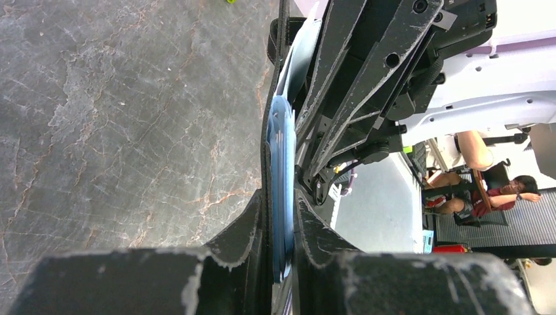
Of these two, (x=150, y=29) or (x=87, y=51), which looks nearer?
(x=87, y=51)

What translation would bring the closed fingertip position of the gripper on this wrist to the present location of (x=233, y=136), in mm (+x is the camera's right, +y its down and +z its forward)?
(-60, -47, 211)

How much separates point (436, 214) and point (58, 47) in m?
4.17

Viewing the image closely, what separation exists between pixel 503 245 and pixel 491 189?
92.7 centimetres

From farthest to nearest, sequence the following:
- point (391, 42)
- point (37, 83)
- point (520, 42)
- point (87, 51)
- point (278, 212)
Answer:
point (520, 42) → point (87, 51) → point (37, 83) → point (391, 42) → point (278, 212)

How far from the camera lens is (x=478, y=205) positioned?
3276 millimetres

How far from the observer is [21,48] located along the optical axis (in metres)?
0.21

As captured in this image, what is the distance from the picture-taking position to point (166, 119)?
29.3 cm

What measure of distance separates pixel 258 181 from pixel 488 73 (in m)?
0.29

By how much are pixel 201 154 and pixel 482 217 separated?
4151 mm

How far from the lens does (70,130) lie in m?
0.22

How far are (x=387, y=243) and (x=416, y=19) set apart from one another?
585mm

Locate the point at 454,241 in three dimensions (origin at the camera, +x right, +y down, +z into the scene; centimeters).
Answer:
(226.0, 108.8, 369.2)

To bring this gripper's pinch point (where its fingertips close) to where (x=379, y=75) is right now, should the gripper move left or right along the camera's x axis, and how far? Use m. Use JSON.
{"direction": "right", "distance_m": 0.057}

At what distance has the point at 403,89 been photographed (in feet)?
0.96

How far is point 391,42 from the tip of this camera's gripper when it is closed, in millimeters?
107

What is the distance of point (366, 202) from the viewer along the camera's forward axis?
0.61 metres

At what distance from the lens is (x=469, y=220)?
3.45m

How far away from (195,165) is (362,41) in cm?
21.0

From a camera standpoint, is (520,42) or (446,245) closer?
(520,42)

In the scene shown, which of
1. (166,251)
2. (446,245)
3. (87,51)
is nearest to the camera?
(166,251)

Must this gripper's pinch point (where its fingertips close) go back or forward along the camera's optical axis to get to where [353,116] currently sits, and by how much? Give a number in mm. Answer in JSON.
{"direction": "forward", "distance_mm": 31}

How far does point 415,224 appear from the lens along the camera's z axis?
0.84 meters

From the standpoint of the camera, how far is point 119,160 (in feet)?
0.81

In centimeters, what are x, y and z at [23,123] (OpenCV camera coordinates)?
(-18.7, -2.5, 20.2)

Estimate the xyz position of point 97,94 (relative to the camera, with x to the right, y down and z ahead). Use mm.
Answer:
(-162, -56, 246)

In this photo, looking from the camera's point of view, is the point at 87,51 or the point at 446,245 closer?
the point at 87,51
